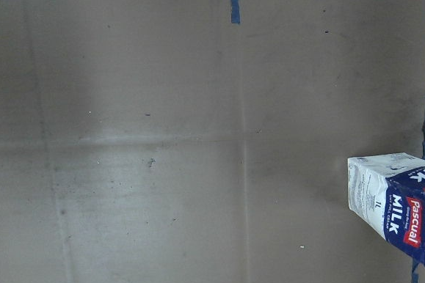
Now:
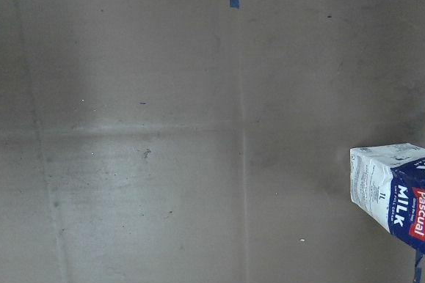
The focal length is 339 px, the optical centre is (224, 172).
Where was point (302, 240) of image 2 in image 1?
[302, 247]
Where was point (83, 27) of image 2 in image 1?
[90, 42]
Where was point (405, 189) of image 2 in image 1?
[399, 198]
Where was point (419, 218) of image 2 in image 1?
[413, 226]
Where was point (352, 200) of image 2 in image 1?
[350, 208]
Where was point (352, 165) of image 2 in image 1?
[350, 174]
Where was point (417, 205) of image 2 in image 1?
[410, 214]
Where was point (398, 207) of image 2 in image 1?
[393, 215]
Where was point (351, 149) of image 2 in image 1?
[349, 159]
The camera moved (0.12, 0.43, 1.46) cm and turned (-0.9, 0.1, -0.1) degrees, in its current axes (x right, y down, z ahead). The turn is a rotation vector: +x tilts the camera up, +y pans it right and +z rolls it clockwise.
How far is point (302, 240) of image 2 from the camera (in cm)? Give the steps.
In image 1: (302, 247)
Lens distortion: small
With the camera's turn undone = (302, 247) rotated by (0.9, -0.1, 0.1) degrees = (301, 242)
Parallax in y = 242 - 240 = 2 px, too small to triangulate
Depth ~ 45.3 cm
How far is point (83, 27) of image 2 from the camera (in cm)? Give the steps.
In image 1: (90, 42)
Lens distortion: small
With the camera's turn undone = (90, 42) rotated by (0.9, -0.1, 0.1) degrees = (89, 36)
Parallax in y = 36 - 27 = 9 px, too small to triangulate
Depth ~ 39.4 cm
